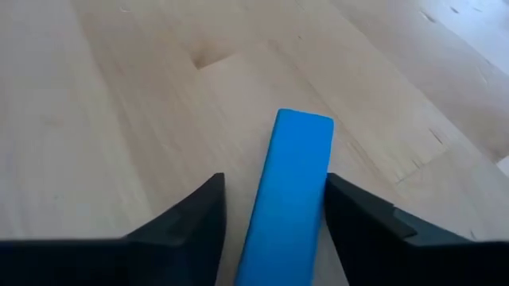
(1) In the left-right direction, how far is the blue block located at <293, 187> from the fingers? No need to be exact.
Solution: 4 millimeters right
